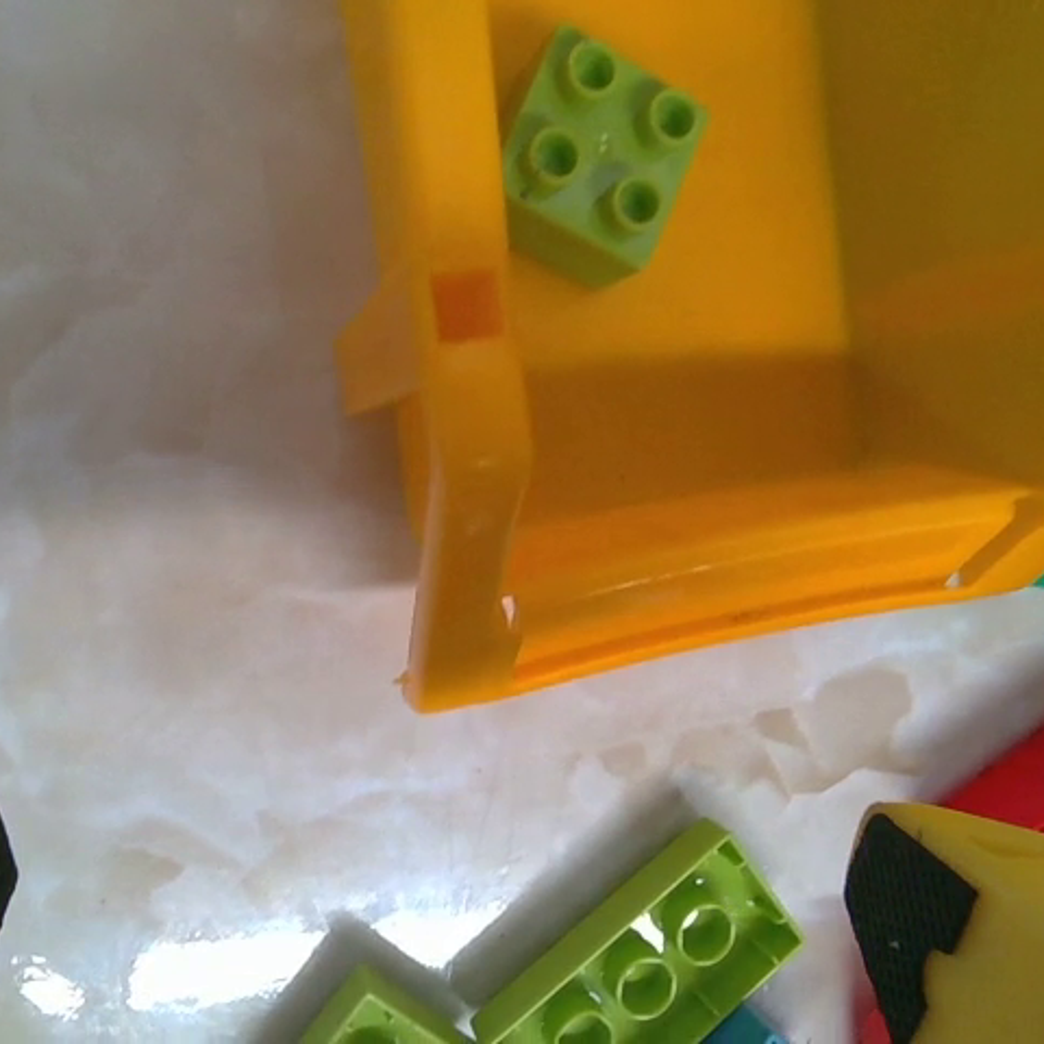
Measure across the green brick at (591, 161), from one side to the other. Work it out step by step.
Real span ≈ 3.1 cm
Opposite edges: (512, 122), (673, 203)
Span in the image = √((673 − 512)² + (203 − 122)²) = 180 px
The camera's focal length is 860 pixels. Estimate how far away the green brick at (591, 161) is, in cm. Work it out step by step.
Depth = focal length × real span ÷ span in the image = 860 × 3.1 ÷ 180 = 14.8 cm
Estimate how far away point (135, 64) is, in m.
0.149
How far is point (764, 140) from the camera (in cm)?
17.4
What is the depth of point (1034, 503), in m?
0.140
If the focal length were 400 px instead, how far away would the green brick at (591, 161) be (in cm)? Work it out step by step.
Depth = focal length × real span ÷ span in the image = 400 × 3.1 ÷ 180 = 6.9 cm
